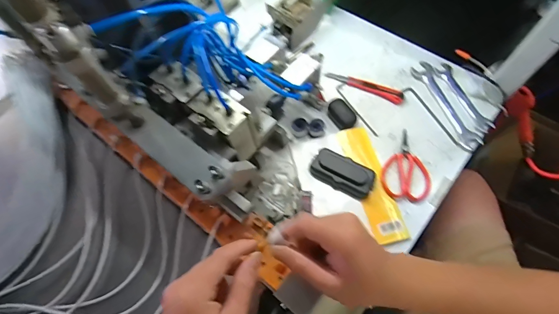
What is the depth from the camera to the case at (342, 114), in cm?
57.1
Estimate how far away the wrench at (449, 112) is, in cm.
58.0
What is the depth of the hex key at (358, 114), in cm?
58.6
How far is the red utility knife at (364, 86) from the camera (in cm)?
59.9
